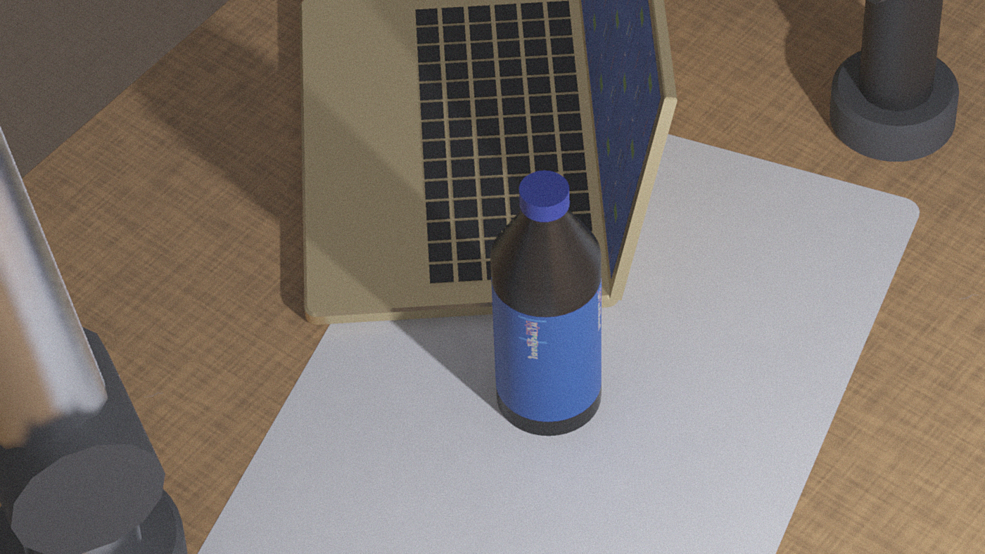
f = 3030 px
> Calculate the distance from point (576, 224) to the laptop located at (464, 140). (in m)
0.28m
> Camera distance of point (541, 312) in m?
1.85m
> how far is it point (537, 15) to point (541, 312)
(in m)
0.39m
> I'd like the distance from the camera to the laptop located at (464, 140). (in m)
2.10m
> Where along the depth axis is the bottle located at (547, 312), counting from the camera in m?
1.85m
